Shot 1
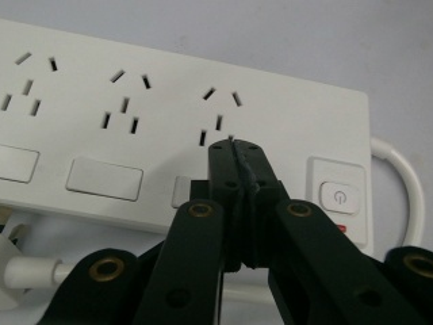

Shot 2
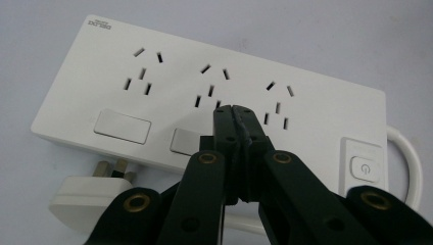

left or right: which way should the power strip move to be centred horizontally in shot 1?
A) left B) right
B
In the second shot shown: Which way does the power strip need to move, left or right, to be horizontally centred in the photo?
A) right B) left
A
